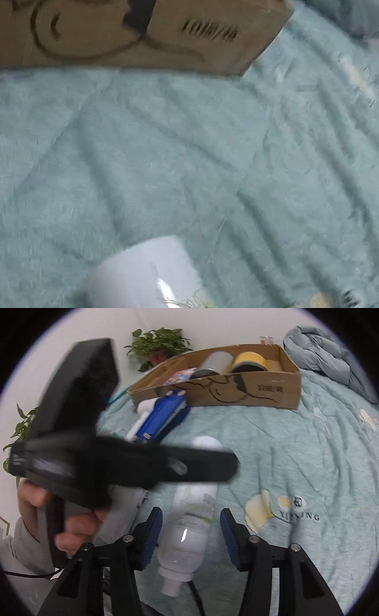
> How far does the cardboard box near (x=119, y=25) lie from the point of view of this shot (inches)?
8.9
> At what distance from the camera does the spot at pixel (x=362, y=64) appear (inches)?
21.9
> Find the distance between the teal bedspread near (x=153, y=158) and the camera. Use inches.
8.8
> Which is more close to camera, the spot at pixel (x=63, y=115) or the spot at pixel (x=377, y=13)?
spot at pixel (x=63, y=115)
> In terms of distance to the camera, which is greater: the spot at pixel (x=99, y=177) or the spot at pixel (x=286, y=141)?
spot at pixel (x=286, y=141)
